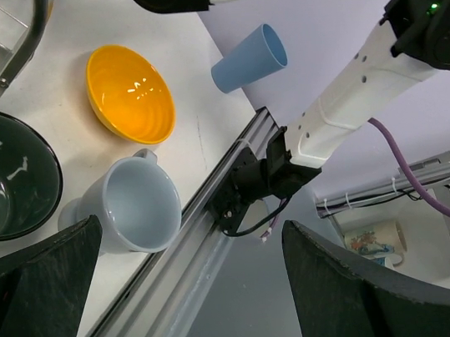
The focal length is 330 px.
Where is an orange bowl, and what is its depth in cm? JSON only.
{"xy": [129, 94], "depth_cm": 42.2}
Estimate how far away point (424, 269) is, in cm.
90.1
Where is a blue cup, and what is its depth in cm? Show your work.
Pixel: (259, 55)
Edges: (212, 76), (281, 42)
Size in pixels = sqrt((281 - 212)**2 + (76 - 42)**2) = 77 px
True size ~ 14.2 cm
Depth = focal length * true size / size in pixels = 330 * 14.2 / 77 = 60.9 cm
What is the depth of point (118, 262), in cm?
35.7
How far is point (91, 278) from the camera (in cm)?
14.0
